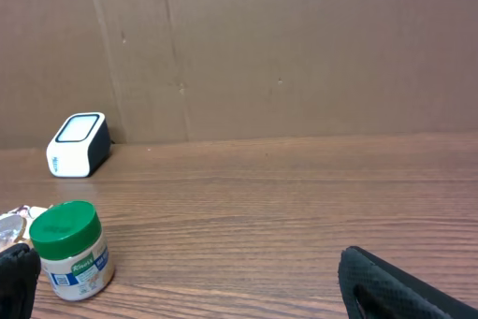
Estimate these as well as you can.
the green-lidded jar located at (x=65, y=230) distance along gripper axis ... 15.9 cm
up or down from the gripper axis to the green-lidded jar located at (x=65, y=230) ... down
